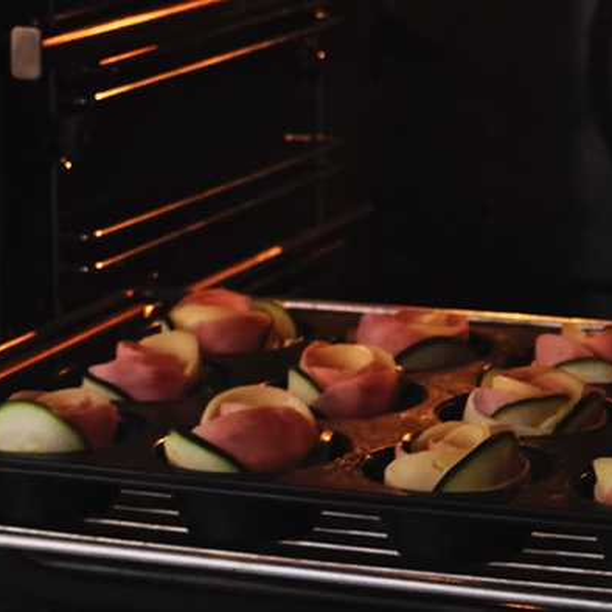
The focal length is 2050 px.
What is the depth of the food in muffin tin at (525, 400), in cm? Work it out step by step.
Edges: (466, 401), (602, 401)
Real size ≈ 9.2 cm
Apparent size = 602 - 466 = 136 px
Depth = focal length × real size / apparent size = 2050 × 9.2 / 136 = 138.7 cm
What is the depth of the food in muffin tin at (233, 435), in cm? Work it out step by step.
Edges: (161, 441), (323, 441)
Real size ≈ 9.9 cm
Apparent size = 323 - 161 = 162 px
Depth = focal length × real size / apparent size = 2050 × 9.9 / 162 = 125.3 cm
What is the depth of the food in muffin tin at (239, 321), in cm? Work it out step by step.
Edges: (169, 321), (294, 321)
Real size ≈ 9.5 cm
Apparent size = 294 - 169 = 125 px
Depth = focal length × real size / apparent size = 2050 × 9.5 / 125 = 155.8 cm
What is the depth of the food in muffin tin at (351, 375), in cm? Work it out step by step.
Edges: (287, 381), (400, 381)
Real size ≈ 7.9 cm
Apparent size = 400 - 287 = 113 px
Depth = focal length × real size / apparent size = 2050 × 7.9 / 113 = 143.3 cm
